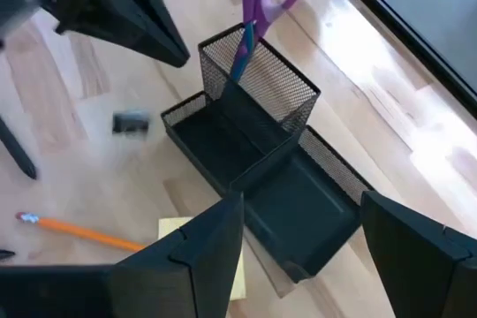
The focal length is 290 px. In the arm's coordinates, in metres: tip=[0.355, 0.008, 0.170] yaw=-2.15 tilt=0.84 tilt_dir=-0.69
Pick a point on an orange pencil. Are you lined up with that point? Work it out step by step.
Orange pencil: pixel (28, 217)
Where the gripper would land if lowered vertically: (270, 264)
Gap right in the picture ≈ -0.214 m
Gap up in the picture ≈ 0.032 m
Picture right, in the arm's axes = (cos(yaw), sin(yaw)) = (cos(-2.15), sin(-2.15)) = (-0.547, -0.837)
Picture up, in the arm's axes = (-sin(yaw), cos(yaw)) = (0.837, -0.547)
Move = gap right · picture right + gap up · picture up = -0.214 · (-0.547, -0.837) + 0.032 · (0.837, -0.547) = (0.144, 0.162) m
New position = tip + move = (0.355, 0.008) + (0.144, 0.162) = (0.499, 0.170) m
Distance to move = √(0.144² + 0.162²) = 0.217 m
Lined up (within 0.02 m)? 0.217 ≥ 0.02, so no
